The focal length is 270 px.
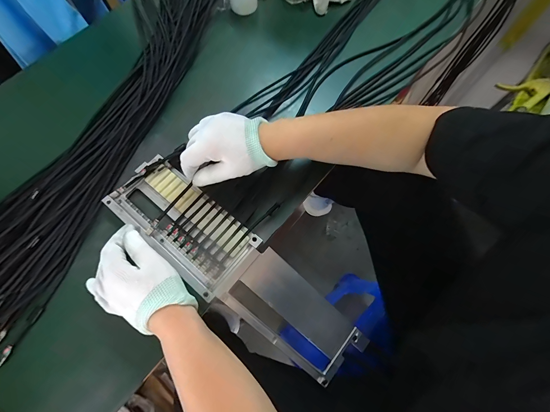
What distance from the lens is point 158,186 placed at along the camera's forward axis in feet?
1.232

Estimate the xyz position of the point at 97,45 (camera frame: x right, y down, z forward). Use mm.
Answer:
(-363, -329, 549)

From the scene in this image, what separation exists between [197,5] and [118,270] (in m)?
0.463

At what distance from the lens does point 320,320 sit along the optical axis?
1.170ft

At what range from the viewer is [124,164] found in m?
0.384

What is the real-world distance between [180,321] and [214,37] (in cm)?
48.5

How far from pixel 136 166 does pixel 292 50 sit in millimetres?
368

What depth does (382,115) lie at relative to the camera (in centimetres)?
32.8

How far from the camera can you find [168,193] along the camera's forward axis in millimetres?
373

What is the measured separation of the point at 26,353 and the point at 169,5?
0.560 meters

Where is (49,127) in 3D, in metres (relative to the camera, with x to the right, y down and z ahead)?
(-0.479, -0.166, 0.569)

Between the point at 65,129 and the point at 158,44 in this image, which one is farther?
the point at 65,129

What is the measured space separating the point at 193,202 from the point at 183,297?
138mm

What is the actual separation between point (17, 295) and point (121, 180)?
0.608ft

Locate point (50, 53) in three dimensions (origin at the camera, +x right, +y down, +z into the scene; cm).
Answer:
(-43.5, -29.5, 51.8)

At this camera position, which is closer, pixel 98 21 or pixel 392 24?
pixel 98 21

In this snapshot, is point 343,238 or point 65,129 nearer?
point 65,129

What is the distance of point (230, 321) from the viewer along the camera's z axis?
0.690 metres

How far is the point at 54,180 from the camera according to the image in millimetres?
374

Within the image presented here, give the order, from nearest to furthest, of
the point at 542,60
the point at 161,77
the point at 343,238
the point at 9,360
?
1. the point at 9,360
2. the point at 161,77
3. the point at 542,60
4. the point at 343,238

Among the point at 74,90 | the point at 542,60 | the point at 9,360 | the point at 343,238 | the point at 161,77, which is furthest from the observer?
the point at 343,238

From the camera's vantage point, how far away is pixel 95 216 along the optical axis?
1.210 ft

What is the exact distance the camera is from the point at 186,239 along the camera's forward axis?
1.154ft
